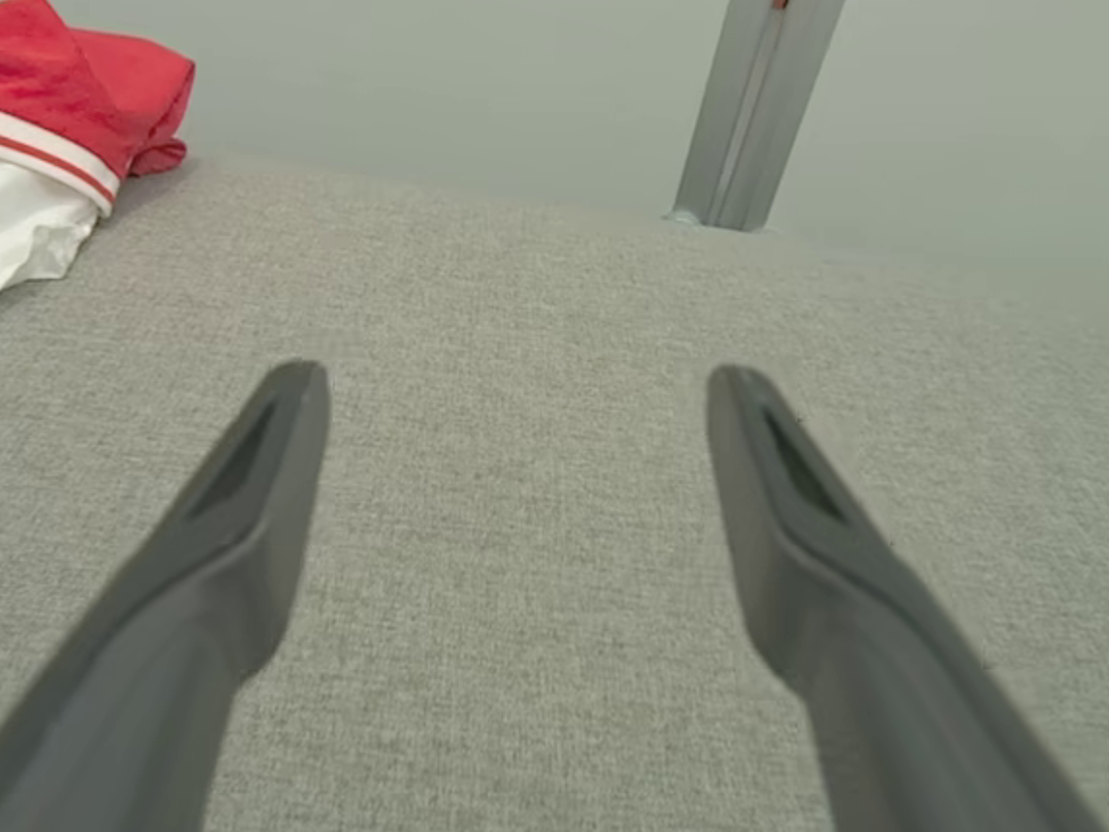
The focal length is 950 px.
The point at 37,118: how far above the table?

1.5 inches

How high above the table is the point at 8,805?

5.1 inches

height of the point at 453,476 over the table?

0.0 inches

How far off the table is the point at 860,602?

5.3 inches

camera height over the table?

7.5 inches

